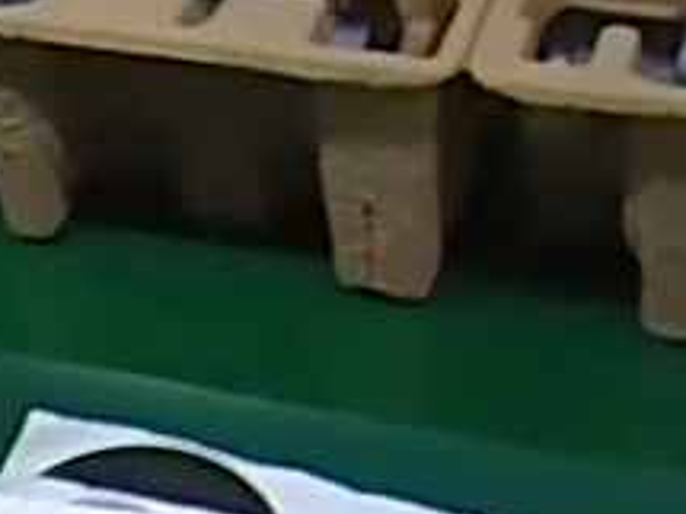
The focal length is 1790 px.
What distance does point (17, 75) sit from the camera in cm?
58.8

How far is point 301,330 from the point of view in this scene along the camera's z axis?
0.640 m

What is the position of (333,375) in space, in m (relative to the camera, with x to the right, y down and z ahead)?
(-0.004, 0.042, 0.639)

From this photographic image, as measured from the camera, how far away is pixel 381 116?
55.4 cm

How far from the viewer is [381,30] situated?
62.7cm

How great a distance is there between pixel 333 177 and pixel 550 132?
7.6 centimetres

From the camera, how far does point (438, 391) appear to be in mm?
630

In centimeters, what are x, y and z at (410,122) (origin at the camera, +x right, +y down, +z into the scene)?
(2.0, -4.1, 55.4)

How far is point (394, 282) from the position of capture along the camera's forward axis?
2.015 ft

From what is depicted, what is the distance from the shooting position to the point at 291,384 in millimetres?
643

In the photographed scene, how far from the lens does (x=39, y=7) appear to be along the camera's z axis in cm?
57.0

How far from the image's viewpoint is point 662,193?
0.555 meters

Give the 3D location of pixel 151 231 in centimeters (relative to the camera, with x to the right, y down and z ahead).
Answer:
(-6.9, -0.9, 64.3)
